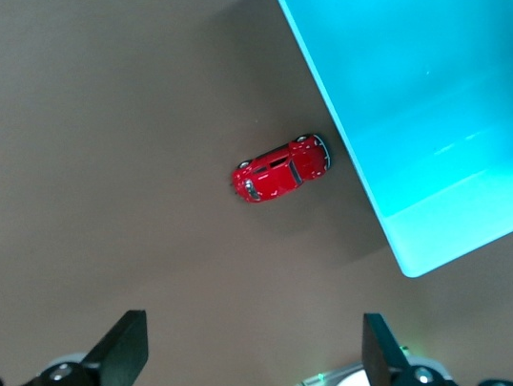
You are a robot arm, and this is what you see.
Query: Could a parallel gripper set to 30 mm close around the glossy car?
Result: no
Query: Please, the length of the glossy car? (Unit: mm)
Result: 100 mm
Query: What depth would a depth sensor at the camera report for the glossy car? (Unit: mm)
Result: 364 mm
